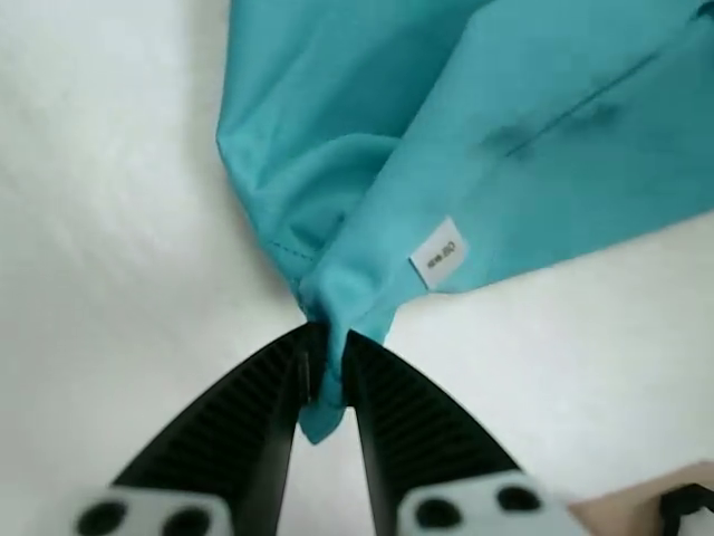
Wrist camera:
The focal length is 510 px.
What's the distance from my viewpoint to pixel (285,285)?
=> 0.160m
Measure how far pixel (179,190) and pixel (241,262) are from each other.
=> 0.028m
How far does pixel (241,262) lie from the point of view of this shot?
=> 0.158m
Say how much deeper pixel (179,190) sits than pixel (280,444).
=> 0.049m
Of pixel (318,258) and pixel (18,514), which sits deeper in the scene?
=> Pixel (18,514)
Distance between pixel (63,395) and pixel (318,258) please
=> 0.108m
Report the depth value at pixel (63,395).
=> 0.178m
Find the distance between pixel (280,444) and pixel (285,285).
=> 0.067m
